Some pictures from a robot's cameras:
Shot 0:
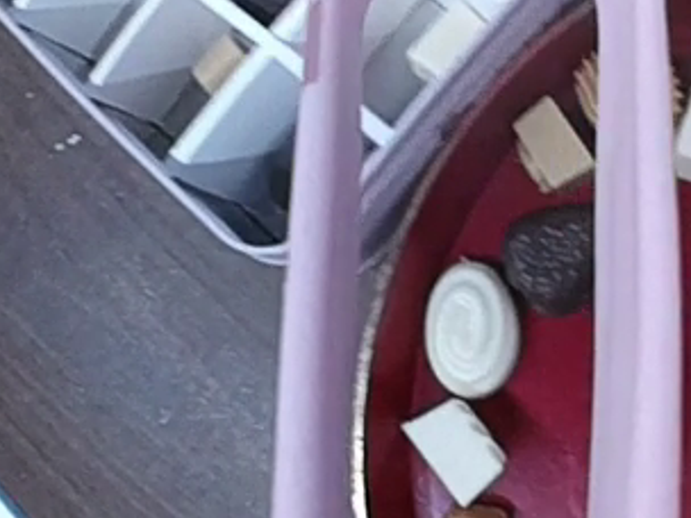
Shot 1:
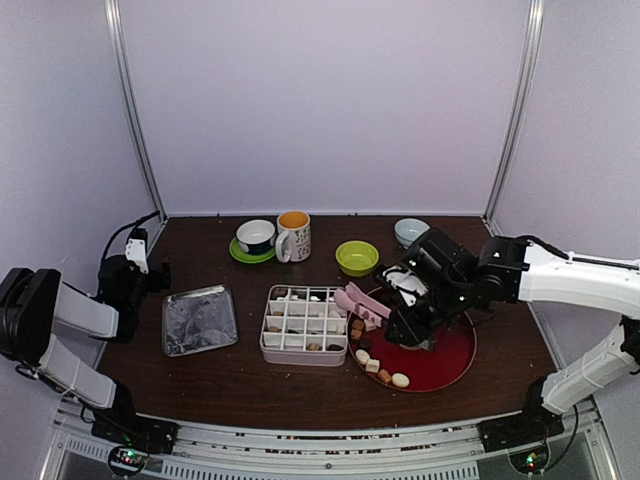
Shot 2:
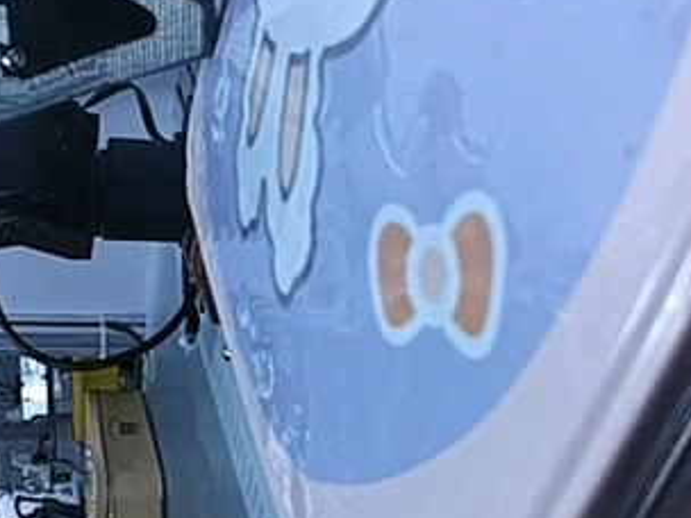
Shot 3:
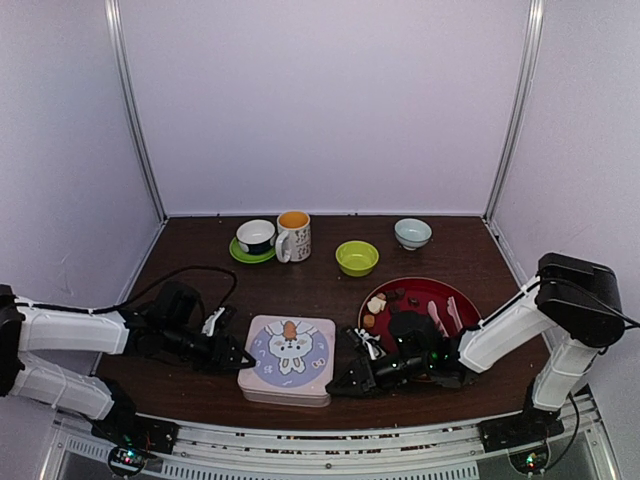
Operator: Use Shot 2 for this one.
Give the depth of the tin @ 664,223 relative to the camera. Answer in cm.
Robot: 4.7 cm or so.
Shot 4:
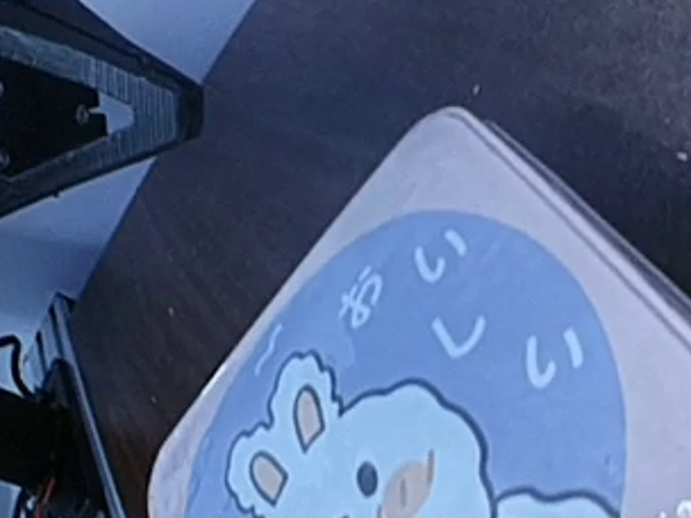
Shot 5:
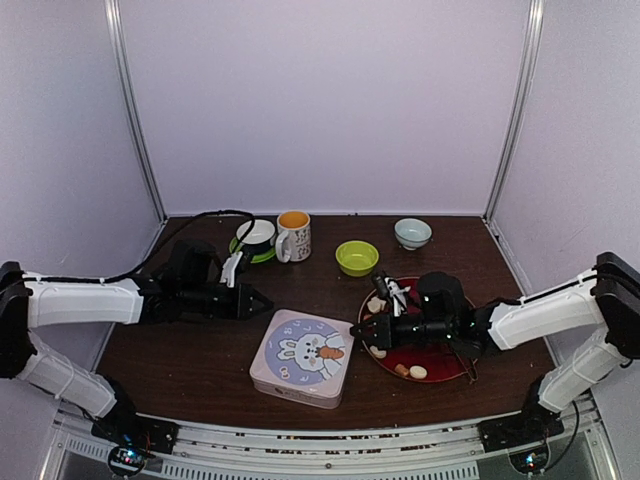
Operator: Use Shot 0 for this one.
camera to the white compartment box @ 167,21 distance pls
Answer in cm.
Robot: It's 21.9 cm away.
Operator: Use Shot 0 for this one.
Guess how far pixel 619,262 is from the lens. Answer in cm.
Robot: Approximately 7.5 cm.
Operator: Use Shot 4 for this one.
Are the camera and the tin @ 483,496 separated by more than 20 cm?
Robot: no
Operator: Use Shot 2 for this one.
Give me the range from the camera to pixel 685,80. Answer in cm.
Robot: Its depth is about 4.6 cm.
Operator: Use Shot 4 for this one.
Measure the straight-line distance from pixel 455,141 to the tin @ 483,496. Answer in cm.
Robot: approx 10.5 cm
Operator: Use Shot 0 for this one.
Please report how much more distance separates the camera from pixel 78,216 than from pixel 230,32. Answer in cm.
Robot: Around 4.4 cm, I think.
